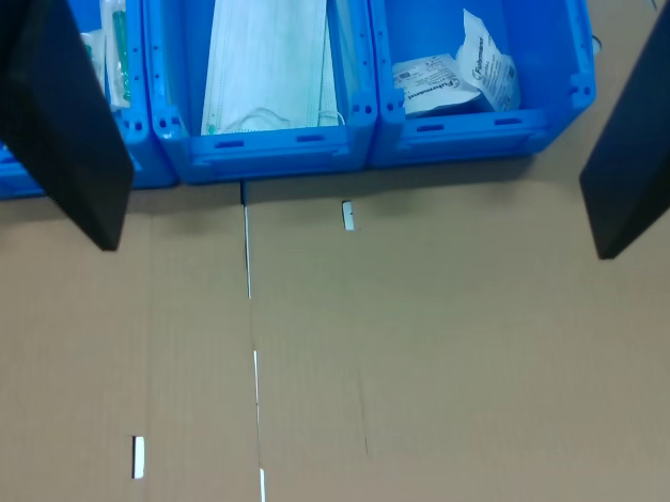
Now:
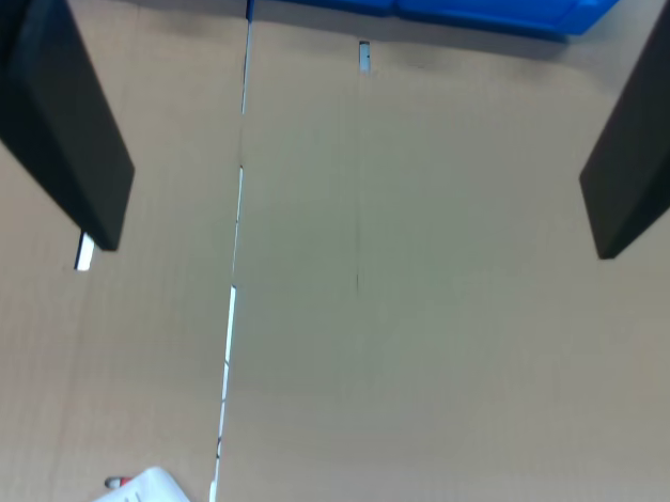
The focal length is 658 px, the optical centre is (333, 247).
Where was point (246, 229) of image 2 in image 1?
[266, 407]
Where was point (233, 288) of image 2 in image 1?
[263, 467]
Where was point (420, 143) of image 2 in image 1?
[407, 289]
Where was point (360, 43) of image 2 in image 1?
[343, 202]
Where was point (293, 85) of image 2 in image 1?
[289, 259]
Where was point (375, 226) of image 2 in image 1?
[377, 381]
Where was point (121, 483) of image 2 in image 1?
out of view
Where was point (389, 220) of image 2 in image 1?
[389, 372]
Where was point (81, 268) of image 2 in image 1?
[138, 476]
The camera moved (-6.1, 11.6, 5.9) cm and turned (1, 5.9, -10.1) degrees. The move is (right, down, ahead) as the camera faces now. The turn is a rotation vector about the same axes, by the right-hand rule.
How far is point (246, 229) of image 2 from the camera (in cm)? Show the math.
Same point in image 1: (266, 407)
Lens distortion: small
Corrected for the turn = (266, 407) rotated by (-1, -5.9, 10.1) degrees = (168, 402)
Disparity in y = 402 - 229 = 173 px
Pixels from centre = 402 - 247 = 155 px
Depth = (focal length * move down - pixels from centre * move ahead) / disparity = (658 * 11.6 - 155 * 5.9) / 173 = (7632.8 - 914.5) / 173 = 6718.3 / 173 = 38.8 cm
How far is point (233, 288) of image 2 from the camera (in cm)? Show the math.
Same point in image 1: (263, 467)
Lens distortion: small
Corrected for the turn = (263, 467) rotated by (-1, -5.9, 10.1) degrees = (153, 462)
Disparity in y = 462 - 288 = 174 px
Pixels from centre = 462 - 247 = 215 px
Depth = (focal length * move down - pixels from centre * move ahead) / disparity = (658 * 11.6 - 215 * 5.9) / 174 = (7632.8 - 1268.5) / 174 = 6364.3 / 174 = 36.6 cm
